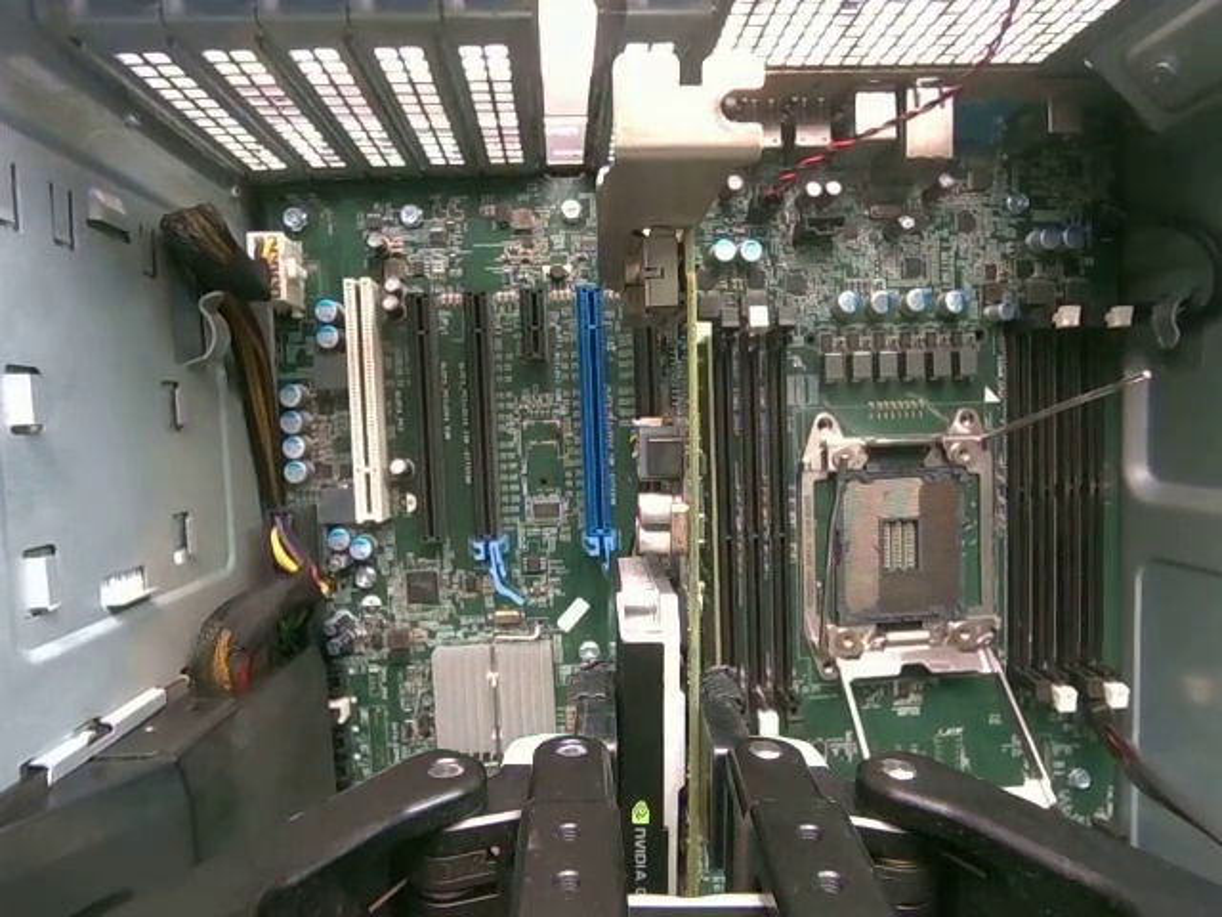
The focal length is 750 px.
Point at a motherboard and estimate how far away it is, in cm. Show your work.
Position in the image: (892, 304)
Endpoints: (285, 445), (1113, 465)
Apparent span = √((1113 - 285)² + (465 - 445)²) = 828 px
Actual span ≈ 31.5 cm
Distance from the camera = focal length × actual span / apparent span = 750 × 31.5 / 828 = 28.5 cm
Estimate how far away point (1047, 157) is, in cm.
28.6
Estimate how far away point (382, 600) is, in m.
0.28
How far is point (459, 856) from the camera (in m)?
0.09
